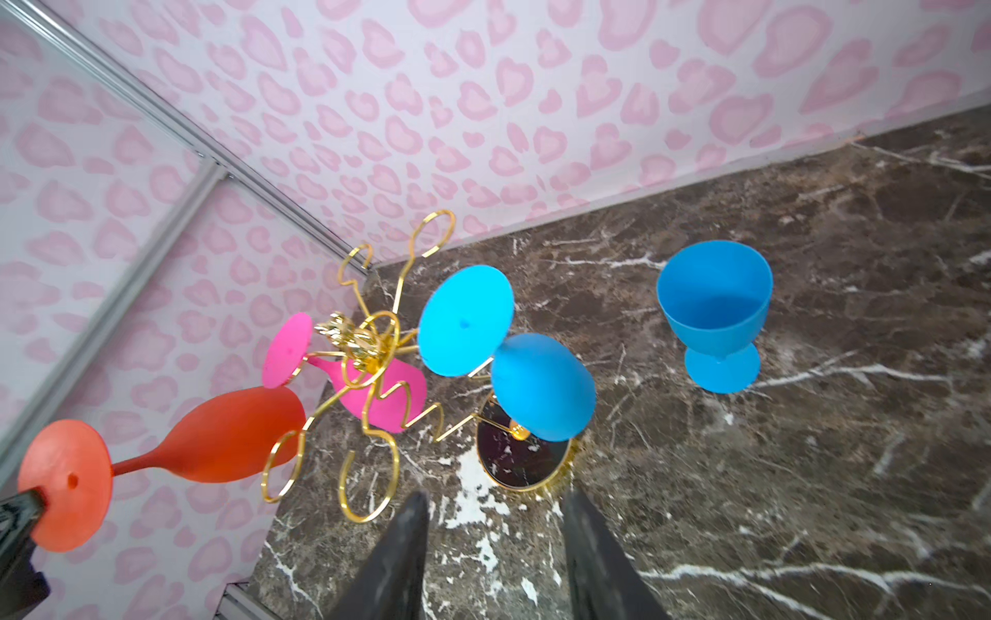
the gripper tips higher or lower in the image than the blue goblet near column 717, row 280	lower
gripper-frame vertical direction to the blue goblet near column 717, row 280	down
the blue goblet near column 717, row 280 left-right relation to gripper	right
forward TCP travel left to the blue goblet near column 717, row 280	25.4cm
